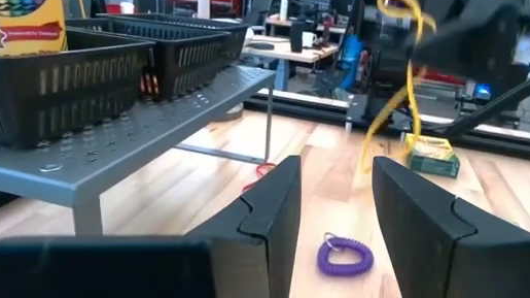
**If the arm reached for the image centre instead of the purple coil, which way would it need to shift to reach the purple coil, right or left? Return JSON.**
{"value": "right"}

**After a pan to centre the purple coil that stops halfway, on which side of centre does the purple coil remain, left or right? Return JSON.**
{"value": "right"}

